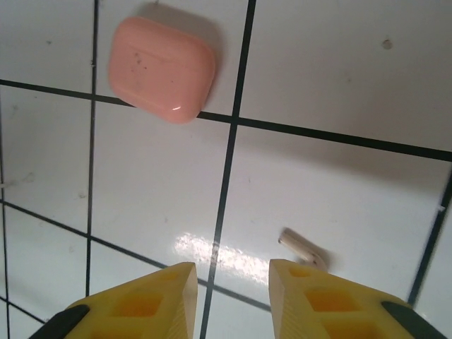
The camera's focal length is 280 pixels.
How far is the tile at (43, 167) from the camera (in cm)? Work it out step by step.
Physical size ≈ 9.5 cm
Edges: (42, 215), (45, 93)
Size in pixels = √((45 − 42)² + (215 − 93)²) = 122 px
Depth = focal length × physical size / size in pixels = 280 × 9.5 / 122 = 21.8 cm
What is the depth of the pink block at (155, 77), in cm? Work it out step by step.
Physical size ≈ 4.2 cm
Edges: (144, 109), (174, 29)
Size in pixels = √((174 − 144)² + (109 − 29)²) = 85 px
Depth = focal length × physical size / size in pixels = 280 × 4.2 / 85 = 13.8 cm
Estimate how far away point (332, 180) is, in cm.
13.3
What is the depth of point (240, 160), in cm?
14.9
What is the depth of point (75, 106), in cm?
18.8
